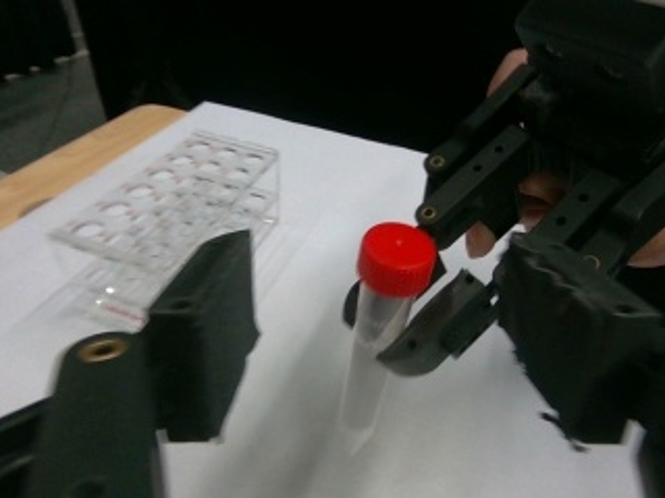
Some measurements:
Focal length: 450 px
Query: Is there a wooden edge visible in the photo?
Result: Yes, a light wooden edge shows on the left side.
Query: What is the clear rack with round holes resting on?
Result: The white surface
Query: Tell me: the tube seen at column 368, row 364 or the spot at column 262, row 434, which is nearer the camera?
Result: the tube seen at column 368, row 364
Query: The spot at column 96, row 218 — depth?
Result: 28.5 centimetres
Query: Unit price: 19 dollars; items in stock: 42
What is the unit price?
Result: The unit price is 19 dollars.
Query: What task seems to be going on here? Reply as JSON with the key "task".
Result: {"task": "handling a capped tube with grippers near a tube rack"}
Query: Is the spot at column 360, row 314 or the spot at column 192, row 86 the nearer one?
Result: the spot at column 360, row 314
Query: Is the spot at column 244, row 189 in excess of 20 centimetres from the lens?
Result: yes
